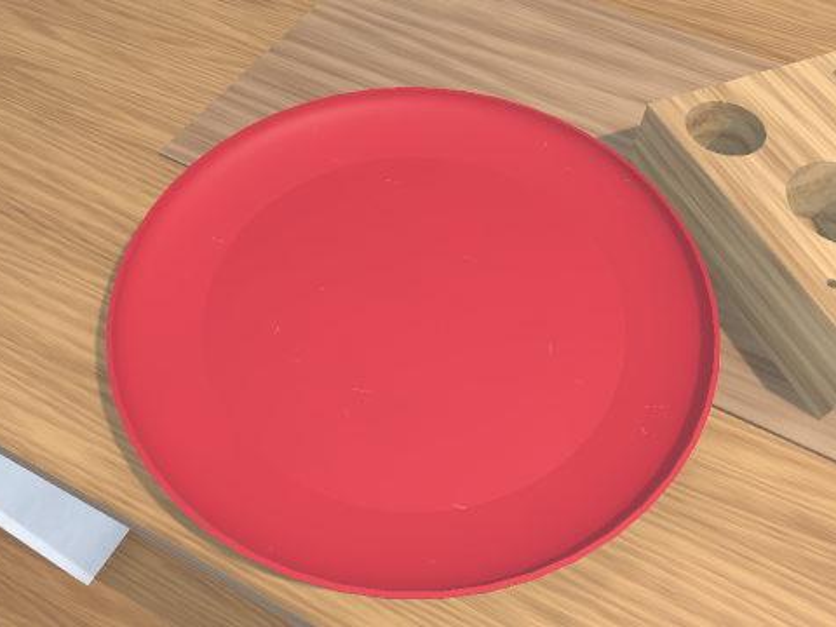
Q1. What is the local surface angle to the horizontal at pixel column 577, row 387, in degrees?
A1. 0°

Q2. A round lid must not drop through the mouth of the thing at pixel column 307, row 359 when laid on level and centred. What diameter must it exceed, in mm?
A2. 229 mm

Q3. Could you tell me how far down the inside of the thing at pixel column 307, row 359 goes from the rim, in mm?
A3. 15 mm

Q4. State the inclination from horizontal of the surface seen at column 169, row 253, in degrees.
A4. 21°

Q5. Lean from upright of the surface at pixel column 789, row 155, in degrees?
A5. 90°

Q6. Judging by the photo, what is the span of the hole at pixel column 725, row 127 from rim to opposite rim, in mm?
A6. 33 mm

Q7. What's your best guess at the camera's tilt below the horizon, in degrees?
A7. 56°

